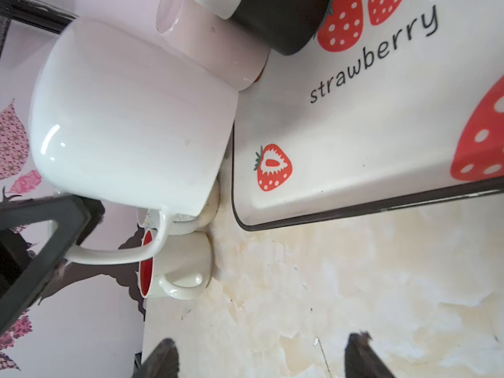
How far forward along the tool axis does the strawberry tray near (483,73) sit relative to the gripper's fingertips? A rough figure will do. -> 91 millimetres
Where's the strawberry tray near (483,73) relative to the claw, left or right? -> Right
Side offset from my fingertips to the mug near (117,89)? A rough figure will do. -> Left by 66 millimetres
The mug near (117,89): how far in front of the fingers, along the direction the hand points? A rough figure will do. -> 82 millimetres
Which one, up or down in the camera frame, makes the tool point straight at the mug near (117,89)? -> Up
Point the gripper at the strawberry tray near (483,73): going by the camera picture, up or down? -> Up
